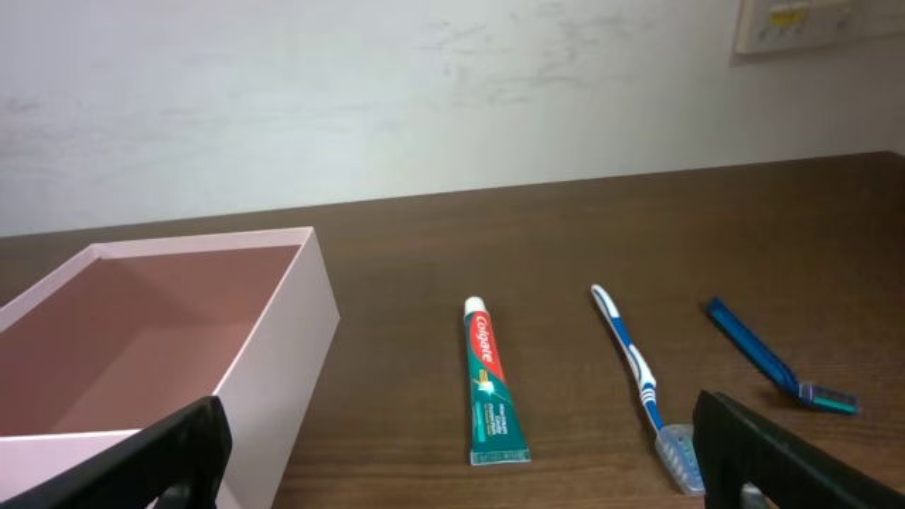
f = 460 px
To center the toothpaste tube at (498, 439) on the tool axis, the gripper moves 2.9 cm to the right and 14.3 cm down.
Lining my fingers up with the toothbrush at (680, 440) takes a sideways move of 4.5 cm to the right.
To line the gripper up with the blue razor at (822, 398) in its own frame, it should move 22.3 cm to the right and 12.1 cm down.
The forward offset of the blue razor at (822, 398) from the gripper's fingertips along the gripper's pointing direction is 14.1 cm.
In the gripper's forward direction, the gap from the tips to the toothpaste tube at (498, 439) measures 13.0 cm.
